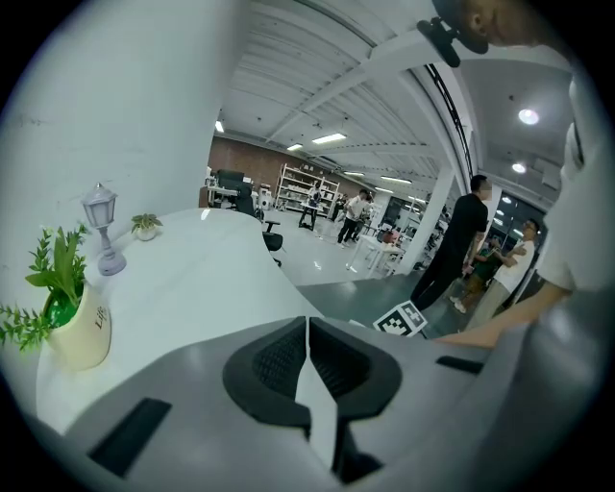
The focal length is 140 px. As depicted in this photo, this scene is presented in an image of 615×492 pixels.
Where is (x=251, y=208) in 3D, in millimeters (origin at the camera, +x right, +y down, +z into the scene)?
(-792, -525, 1946)

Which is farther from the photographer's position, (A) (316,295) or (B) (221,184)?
(B) (221,184)

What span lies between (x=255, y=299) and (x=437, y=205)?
339.4 cm

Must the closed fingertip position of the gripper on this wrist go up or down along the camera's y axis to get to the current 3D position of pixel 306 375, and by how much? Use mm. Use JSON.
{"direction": "down", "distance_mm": 144}

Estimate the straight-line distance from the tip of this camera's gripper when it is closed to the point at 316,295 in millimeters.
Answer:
1500

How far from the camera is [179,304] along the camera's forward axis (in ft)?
0.674

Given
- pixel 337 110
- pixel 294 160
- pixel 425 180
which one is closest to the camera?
pixel 337 110

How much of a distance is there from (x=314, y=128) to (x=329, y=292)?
3.802 metres

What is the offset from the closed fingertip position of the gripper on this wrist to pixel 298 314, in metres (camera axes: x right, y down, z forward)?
(-0.027, 0.094, 0.179)

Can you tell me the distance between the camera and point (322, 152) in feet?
14.910

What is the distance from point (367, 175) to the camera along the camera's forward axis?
4.504 metres

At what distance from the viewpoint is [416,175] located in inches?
143.56

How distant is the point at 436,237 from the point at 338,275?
3016 millimetres

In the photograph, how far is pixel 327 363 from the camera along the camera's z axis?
80 millimetres

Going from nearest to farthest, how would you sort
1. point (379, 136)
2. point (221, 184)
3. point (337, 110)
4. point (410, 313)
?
point (410, 313)
point (337, 110)
point (379, 136)
point (221, 184)

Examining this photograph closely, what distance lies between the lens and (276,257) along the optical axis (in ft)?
8.142

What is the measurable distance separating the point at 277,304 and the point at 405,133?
3.404 m

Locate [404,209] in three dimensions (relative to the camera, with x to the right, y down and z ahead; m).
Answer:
(3.269, -1.191, 4.316)

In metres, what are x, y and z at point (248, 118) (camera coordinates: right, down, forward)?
(-1.602, -3.447, 3.044)

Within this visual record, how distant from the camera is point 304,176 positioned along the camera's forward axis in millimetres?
5113

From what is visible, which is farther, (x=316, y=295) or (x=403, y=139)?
(x=403, y=139)

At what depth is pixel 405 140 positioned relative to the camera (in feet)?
7.434

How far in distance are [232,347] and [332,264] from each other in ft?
9.390

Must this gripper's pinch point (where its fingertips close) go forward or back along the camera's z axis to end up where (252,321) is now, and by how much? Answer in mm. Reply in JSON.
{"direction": "forward", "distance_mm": 129}

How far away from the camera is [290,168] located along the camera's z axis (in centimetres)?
494.5

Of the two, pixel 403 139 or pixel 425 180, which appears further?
pixel 425 180

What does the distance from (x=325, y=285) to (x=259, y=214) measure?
9.221ft
